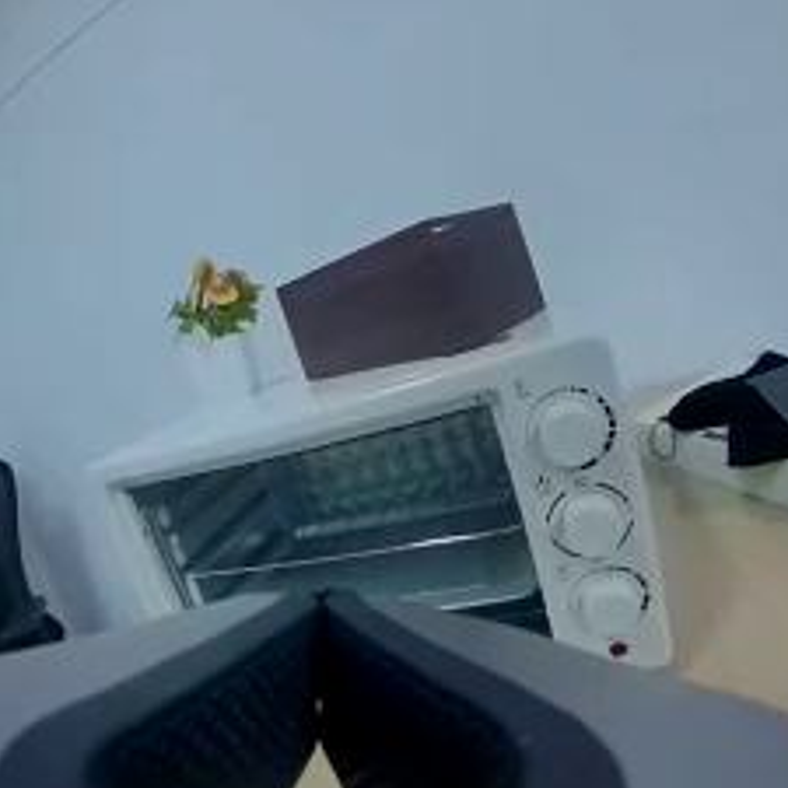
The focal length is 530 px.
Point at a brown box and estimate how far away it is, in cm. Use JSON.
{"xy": [443, 285], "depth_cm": 36.5}
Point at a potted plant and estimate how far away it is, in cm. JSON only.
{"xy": [215, 316], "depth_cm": 55.6}
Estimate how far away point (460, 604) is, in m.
0.374
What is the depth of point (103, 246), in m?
1.416
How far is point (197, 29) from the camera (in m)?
1.209
